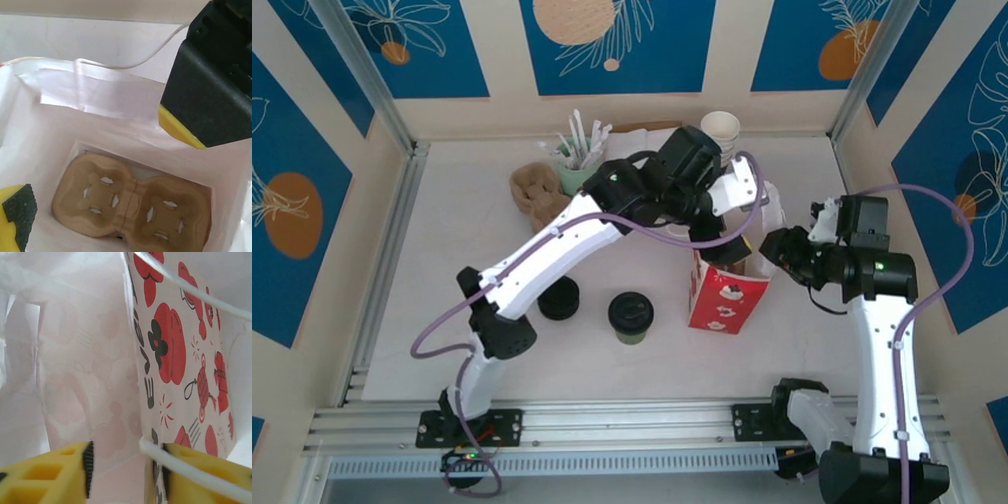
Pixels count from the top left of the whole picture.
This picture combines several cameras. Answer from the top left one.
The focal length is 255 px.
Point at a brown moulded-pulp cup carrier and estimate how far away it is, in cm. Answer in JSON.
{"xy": [130, 205], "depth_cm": 36.4}
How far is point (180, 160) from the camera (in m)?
0.296
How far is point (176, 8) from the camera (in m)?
0.563
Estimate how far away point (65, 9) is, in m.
0.607
